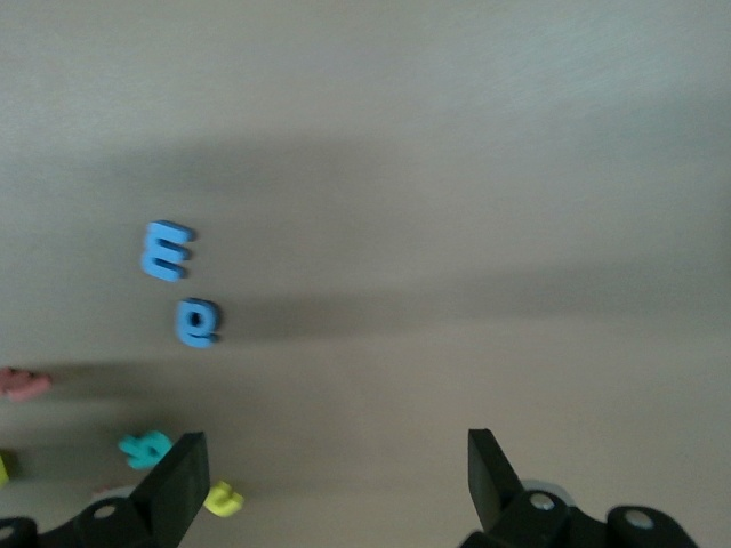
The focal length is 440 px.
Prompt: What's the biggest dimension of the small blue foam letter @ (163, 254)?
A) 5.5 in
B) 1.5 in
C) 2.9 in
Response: B

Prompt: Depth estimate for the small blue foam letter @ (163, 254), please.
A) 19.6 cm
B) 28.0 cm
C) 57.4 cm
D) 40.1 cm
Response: B

